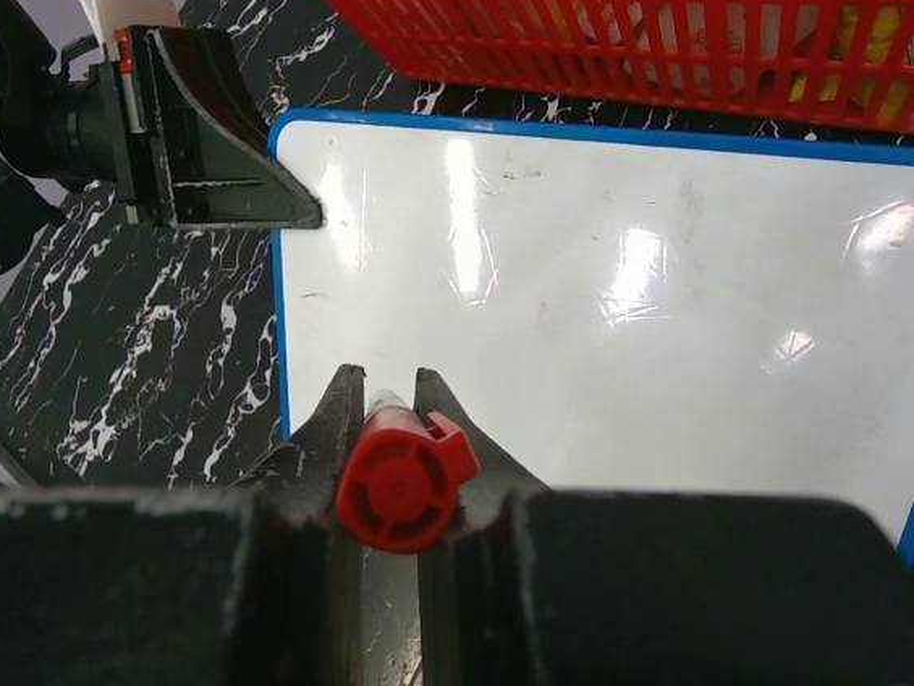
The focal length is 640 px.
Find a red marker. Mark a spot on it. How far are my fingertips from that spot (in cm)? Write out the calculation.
Where the fingertips would meet: pixel (395, 387), depth ≈ 14.9 cm
Red marker: pixel (408, 466), depth ≈ 7.9 cm
Forward = object depth − fingertip depth = 7.9 − 14.9 = -7.0 cm
Right of the fingertips ≈ 0.2 cm
Down from the fingertips ≈ 0.1 cm
Total distance = √(forward² + right² + down²) = √((-7.0)² + 0.2² + 0.1²) = 7.0 cm
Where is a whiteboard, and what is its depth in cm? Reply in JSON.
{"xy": [657, 313], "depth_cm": 25.2}
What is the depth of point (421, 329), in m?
0.307
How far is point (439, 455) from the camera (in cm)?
8.0
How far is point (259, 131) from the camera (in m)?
0.331
